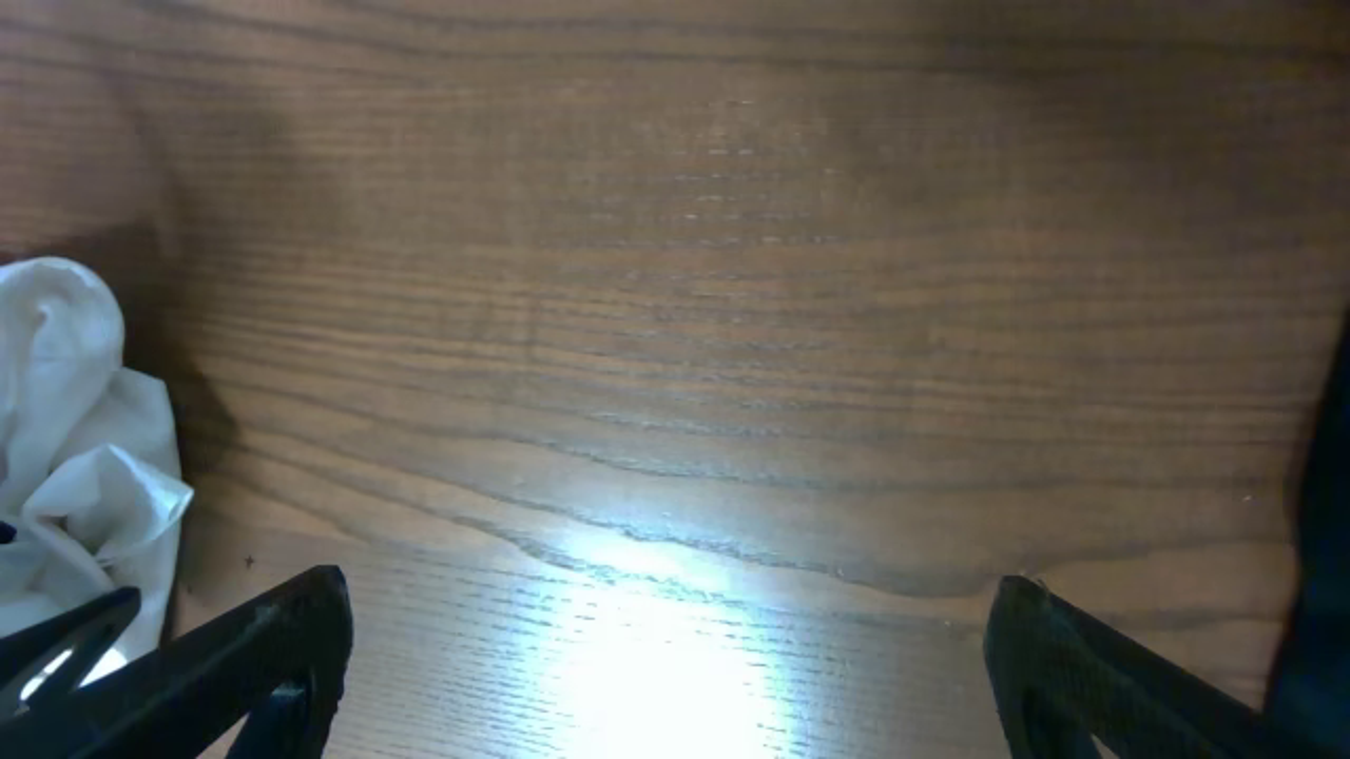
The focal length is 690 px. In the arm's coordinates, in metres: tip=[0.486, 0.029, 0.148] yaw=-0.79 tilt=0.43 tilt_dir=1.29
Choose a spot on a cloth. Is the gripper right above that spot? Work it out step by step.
Cloth: at (95, 496)
Where the gripper would land: (765, 451)
Offset right in the image: about -0.269 m
Offset up in the image: about -0.026 m
Image right, in the arm's axes = (cos(yaw), sin(yaw)) = (cos(-0.79), sin(-0.79)) = (0.704, -0.710)
Image up, in the arm's axes = (-sin(yaw), cos(yaw)) = (0.710, 0.704)
Move = offset right * image right + offset up * image up = -0.269 * (0.704, -0.710) + (-0.026) * (0.710, 0.704) = (-0.208, 0.173) m
New position = tip + move = (0.486, 0.029) + (-0.208, 0.173) = (0.278, 0.202) m
Length of the move = sqrt((-0.208)^2 + 0.173^2) = 0.271 m
Lined up (within 0.02 m)? 0.271 >= 0.02, so no
